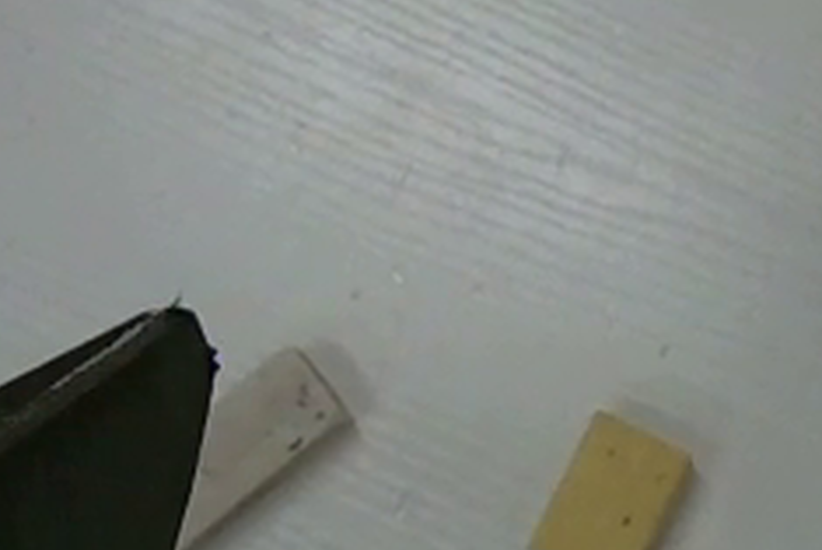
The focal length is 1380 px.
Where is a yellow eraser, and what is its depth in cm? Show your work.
Pixel: (617, 506)
Edges: (561, 483), (667, 536)
Span in the image = sqrt((667 - 561)^2 + (536 - 483)^2) = 119 px
Real span: about 2.4 cm
Depth = focal length * real span / span in the image = 1380 * 2.4 / 119 = 27.8 cm
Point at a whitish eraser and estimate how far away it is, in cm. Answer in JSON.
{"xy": [267, 439], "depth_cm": 28.6}
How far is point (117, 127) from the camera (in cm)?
32.0
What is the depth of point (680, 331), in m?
0.297
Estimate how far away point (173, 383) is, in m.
0.142
